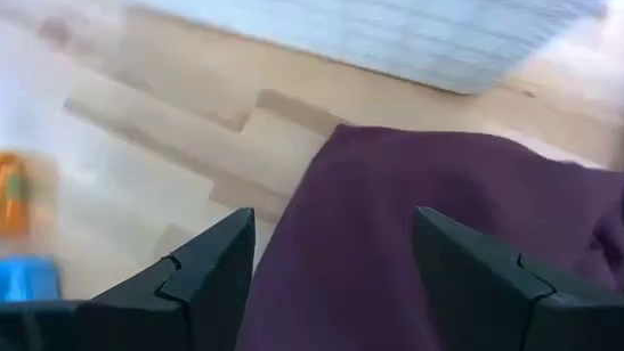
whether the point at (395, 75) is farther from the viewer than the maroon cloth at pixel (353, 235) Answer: Yes
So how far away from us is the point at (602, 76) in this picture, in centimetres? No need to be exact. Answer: ~29 cm
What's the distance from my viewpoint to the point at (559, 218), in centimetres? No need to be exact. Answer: ~17 cm
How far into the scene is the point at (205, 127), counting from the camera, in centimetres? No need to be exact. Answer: ~30 cm
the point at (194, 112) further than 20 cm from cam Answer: Yes
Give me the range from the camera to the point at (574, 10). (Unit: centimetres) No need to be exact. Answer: ~17 cm
